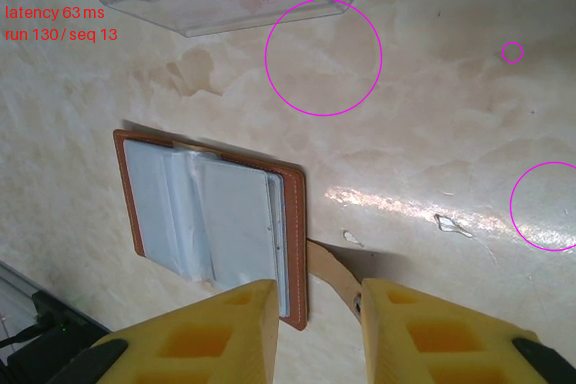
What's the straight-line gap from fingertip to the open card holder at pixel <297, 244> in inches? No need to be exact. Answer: About 5 in.
